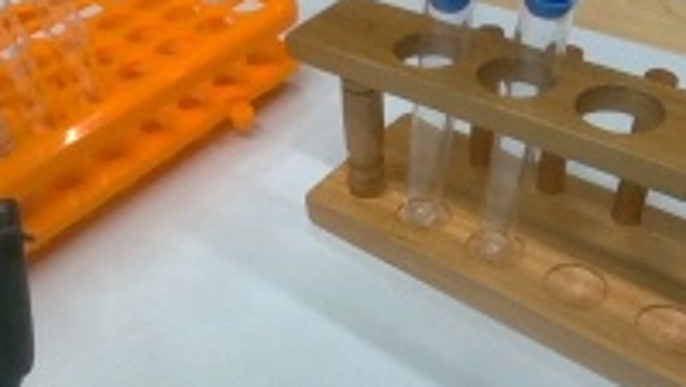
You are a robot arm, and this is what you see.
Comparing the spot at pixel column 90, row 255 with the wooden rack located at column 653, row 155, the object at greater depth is the spot at pixel column 90, row 255.
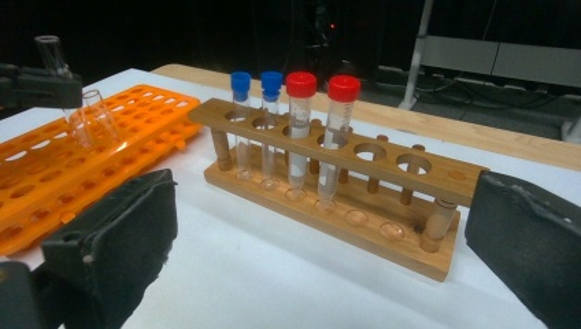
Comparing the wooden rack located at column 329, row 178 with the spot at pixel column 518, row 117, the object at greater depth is the spot at pixel column 518, row 117.
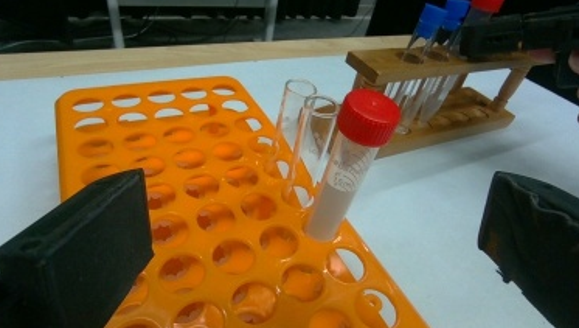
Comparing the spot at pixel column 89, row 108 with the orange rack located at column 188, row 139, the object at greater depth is the spot at pixel column 89, row 108.
